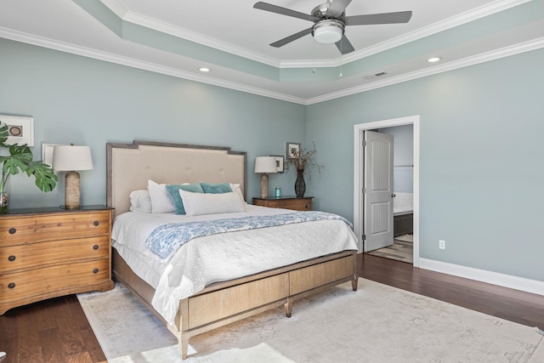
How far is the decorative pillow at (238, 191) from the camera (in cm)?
447.3
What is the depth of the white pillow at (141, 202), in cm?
368.9
